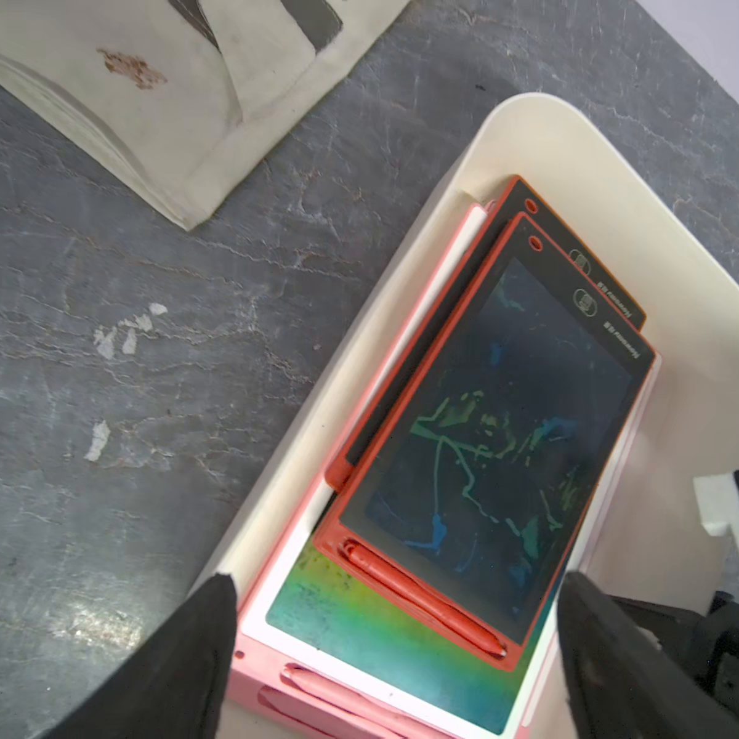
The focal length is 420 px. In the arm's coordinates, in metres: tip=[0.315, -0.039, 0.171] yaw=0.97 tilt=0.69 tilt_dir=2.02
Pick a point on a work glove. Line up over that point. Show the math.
Work glove: pixel (174, 95)
Spot straight below the gripper: (298, 506)
Error right in the picture ≈ -0.066 m
Error up in the picture ≈ 0.200 m
Picture right, in the arm's axes = (cos(yaw), sin(yaw)) = (cos(0.97), sin(0.97)) = (0.565, 0.825)
Picture up, in the arm's axes = (-sin(yaw), cos(yaw)) = (-0.825, 0.565)
Move = error right * picture right + error up * picture up = -0.066 * (0.565, 0.825) + 0.200 * (-0.825, 0.565) = (-0.202, 0.059) m
New position = tip + move = (0.315, -0.039) + (-0.202, 0.059) = (0.113, 0.020) m
Distance to move = sqrt((-0.202)^2 + 0.059^2) = 0.210 m
Lined up already (within 0.02 m)? 0.210 >= 0.02, so no
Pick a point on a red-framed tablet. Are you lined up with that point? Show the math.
Red-framed tablet: pixel (487, 435)
Spot straight below the gripper: (298, 506)
Error right in the picture ≈ 0.097 m
Error up in the picture ≈ 0.030 m
Picture right, in the arm's axes = (cos(yaw), sin(yaw)) = (cos(0.97), sin(0.97)) = (0.565, 0.825)
Picture up, in the arm's axes = (-sin(yaw), cos(yaw)) = (-0.825, 0.565)
Move = error right * picture right + error up * picture up = 0.097 * (0.565, 0.825) + 0.030 * (-0.825, 0.565) = (0.030, 0.097) m
New position = tip + move = (0.315, -0.039) + (0.030, 0.097) = (0.345, 0.058) m
Distance to move = sqrt(0.030^2 + 0.097^2) = 0.102 m
Lined up (within 0.02 m)? 0.102 >= 0.02, so no
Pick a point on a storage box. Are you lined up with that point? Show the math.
Storage box: pixel (589, 166)
Spot straight below the gripper: (298, 506)
Error right in the picture ≈ 0.151 m
Error up in the picture ≈ 0.170 m
Picture right, in the arm's axes = (cos(yaw), sin(yaw)) = (cos(0.97), sin(0.97)) = (0.565, 0.825)
Picture up, in the arm's axes = (-sin(yaw), cos(yaw)) = (-0.825, 0.565)
Move = error right * picture right + error up * picture up = 0.151 * (0.565, 0.825) + 0.170 * (-0.825, 0.565) = (-0.055, 0.221) m
New position = tip + move = (0.315, -0.039) + (-0.055, 0.221) = (0.260, 0.182) m
Distance to move = sqrt((-0.055)^2 + 0.221^2) = 0.228 m
Lined up (within 0.02 m)? 0.228 >= 0.02, so no
